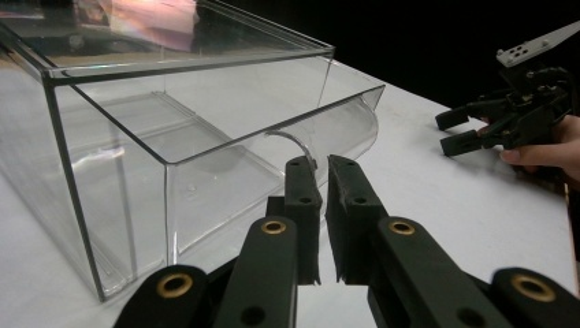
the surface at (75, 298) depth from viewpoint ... 14.0 cm.
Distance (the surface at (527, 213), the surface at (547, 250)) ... 5.2 cm.
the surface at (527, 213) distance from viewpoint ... 30.0 cm.
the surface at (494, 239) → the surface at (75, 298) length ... 29.9 cm.
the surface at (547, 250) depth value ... 25.8 cm.
